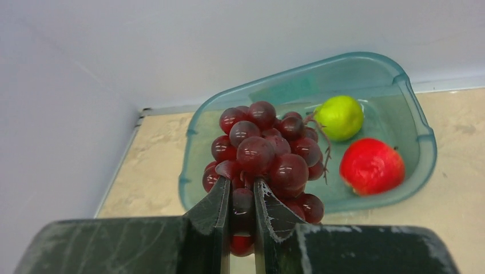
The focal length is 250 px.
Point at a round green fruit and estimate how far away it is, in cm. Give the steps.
Pixel: (338, 117)
Edge pixels: (328, 99), (354, 135)
Apparent span = √((354 - 328)² + (135 - 99)²) = 44 px
Physical span ≈ 6.8 cm
Distance from the camera = focal length × physical span / apparent span = 250 × 6.8 / 44 = 38.6 cm
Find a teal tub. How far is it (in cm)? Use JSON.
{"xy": [420, 134], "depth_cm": 29.3}
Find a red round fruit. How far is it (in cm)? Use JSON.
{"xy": [371, 165], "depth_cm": 30.6}
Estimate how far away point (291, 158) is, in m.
0.135
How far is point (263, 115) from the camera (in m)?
0.158
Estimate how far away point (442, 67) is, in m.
0.389
